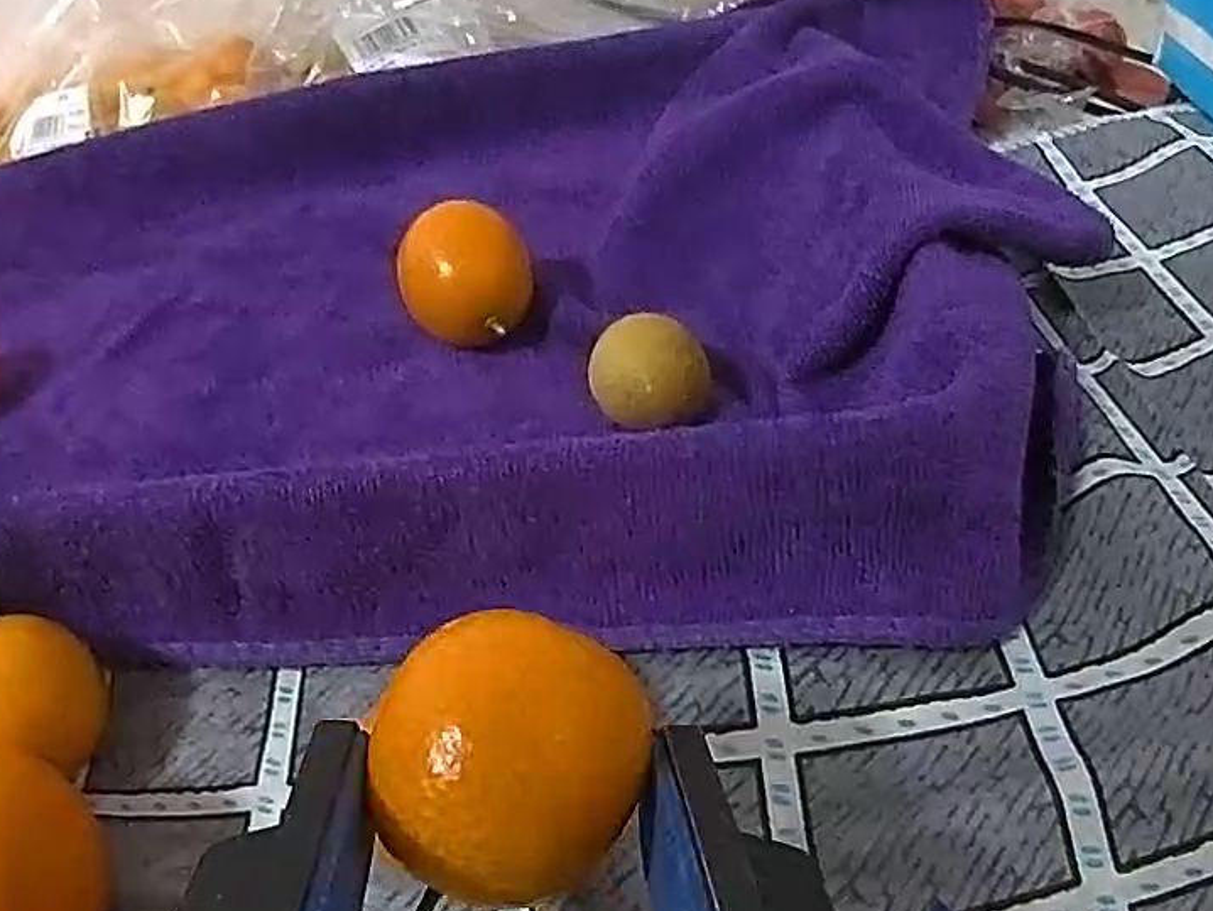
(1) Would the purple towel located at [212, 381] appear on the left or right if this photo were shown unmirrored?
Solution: left
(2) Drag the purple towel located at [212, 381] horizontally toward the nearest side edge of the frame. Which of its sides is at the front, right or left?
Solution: left
